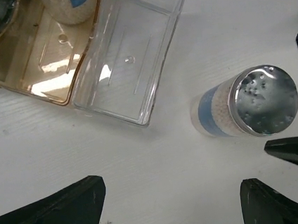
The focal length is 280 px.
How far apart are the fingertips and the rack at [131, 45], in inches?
9.7 in

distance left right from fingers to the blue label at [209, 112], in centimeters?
Right: 3.2 cm

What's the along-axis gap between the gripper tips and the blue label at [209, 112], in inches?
4.6 in

